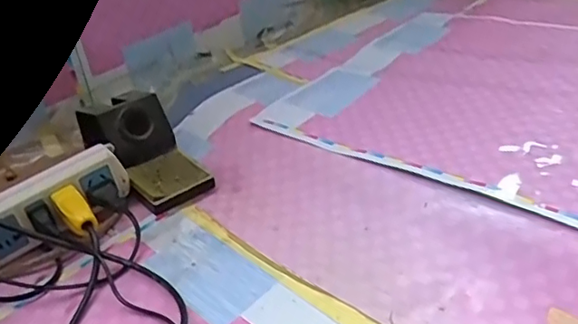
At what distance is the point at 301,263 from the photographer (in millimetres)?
472

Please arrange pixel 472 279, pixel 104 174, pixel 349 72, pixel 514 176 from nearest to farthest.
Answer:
pixel 472 279 → pixel 514 176 → pixel 104 174 → pixel 349 72

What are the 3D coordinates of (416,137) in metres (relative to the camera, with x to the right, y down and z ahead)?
(0.128, -0.025, 0.570)

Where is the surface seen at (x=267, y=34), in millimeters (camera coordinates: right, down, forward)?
(-32, -189, 846)

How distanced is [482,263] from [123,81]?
0.480 m

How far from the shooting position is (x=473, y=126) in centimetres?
57.8

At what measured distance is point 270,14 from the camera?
0.850 meters

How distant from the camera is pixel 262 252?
1.608 feet

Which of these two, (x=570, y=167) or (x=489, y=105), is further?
(x=489, y=105)

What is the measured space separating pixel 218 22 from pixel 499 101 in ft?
1.302

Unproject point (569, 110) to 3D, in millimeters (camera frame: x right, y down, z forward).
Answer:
(283, -52, 573)

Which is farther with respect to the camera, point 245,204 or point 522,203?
point 245,204

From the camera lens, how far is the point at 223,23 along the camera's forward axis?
80.3 cm

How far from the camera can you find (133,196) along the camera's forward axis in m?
0.563

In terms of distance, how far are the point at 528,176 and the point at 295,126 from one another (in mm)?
239

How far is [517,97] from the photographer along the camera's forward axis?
60.8cm

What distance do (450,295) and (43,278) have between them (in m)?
0.337

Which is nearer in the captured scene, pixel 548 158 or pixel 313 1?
pixel 548 158

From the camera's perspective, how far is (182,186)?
55.7 cm

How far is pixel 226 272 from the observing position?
468 mm

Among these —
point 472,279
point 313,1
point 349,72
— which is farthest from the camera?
point 313,1

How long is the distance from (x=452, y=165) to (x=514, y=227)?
9.3cm

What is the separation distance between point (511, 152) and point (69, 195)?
1.328 ft
